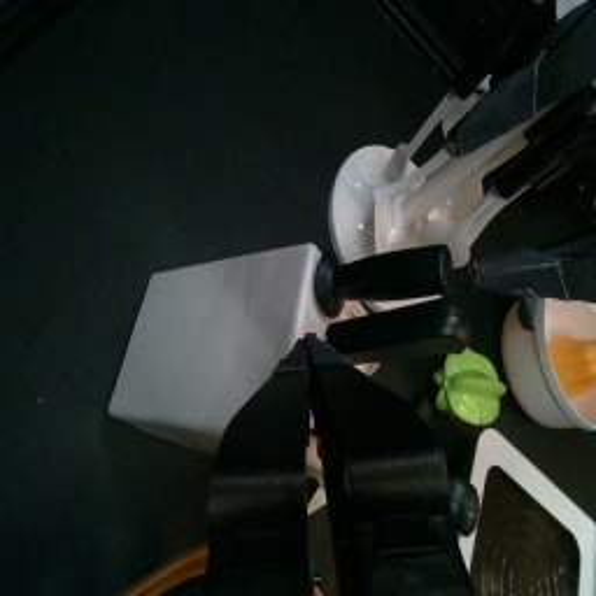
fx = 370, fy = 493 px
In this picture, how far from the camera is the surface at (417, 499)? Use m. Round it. roughly 0.07 meters
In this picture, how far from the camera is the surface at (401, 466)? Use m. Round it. roughly 0.07 meters
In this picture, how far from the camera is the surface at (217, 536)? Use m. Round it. roughly 0.07 meters
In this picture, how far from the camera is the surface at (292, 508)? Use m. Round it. roughly 0.07 meters
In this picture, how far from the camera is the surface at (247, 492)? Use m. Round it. roughly 0.07 meters
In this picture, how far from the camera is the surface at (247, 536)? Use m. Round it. roughly 0.07 meters
